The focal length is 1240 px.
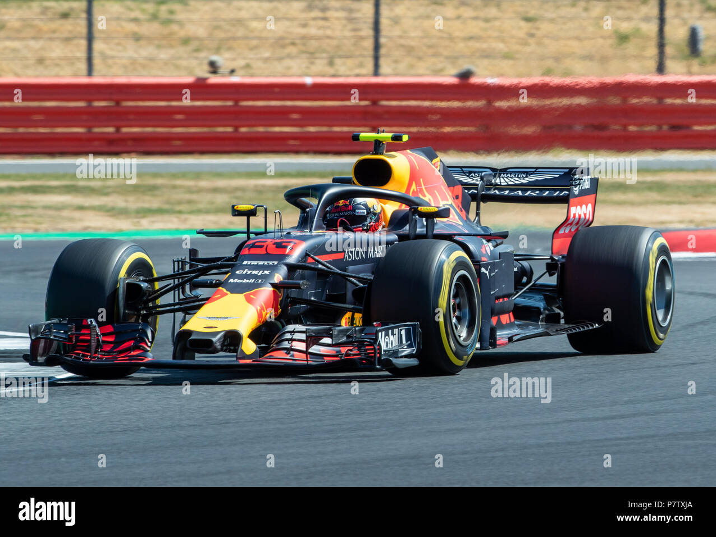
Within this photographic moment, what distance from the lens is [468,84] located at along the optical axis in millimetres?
17753

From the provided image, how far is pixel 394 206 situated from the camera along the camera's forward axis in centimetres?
834

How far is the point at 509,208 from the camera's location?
16473 millimetres

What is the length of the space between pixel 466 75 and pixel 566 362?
10603mm

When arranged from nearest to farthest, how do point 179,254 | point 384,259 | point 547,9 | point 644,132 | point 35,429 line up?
point 35,429 → point 384,259 → point 179,254 → point 644,132 → point 547,9

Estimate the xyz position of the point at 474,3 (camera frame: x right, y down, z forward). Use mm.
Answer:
(2538, -5754, 26880)

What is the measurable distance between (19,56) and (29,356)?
19.7 m

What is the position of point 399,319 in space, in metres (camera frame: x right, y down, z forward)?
(0.23, 0.29, 6.97)

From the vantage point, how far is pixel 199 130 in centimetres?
1984

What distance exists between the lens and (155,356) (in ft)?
26.4

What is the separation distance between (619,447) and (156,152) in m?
13.8

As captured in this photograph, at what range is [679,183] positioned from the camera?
18.0 metres

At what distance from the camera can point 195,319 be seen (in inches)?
270

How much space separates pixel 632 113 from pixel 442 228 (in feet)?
32.7

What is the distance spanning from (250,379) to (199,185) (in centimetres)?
1105

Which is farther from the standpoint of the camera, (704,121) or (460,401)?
(704,121)

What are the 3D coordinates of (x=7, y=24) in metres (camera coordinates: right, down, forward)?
(-7.59, -5.28, 26.73)

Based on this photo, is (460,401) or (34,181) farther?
(34,181)

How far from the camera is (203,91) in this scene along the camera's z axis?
1825 centimetres

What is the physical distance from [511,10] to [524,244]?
1428cm

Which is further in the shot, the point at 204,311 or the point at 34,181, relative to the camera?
the point at 34,181

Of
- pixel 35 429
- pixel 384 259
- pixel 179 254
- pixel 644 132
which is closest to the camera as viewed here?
pixel 35 429
